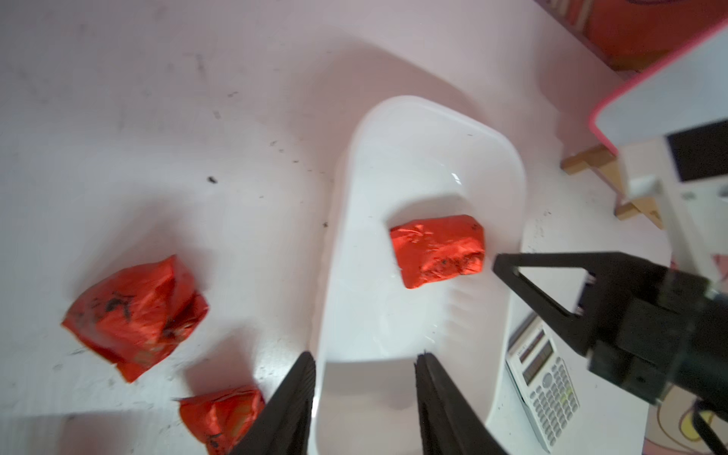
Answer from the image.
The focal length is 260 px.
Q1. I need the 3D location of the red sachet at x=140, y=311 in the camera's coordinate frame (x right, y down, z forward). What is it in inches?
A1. [-4.4, 1.6, 5.0]

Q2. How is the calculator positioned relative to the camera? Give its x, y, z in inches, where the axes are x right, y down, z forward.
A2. [8.6, 6.9, 12.5]

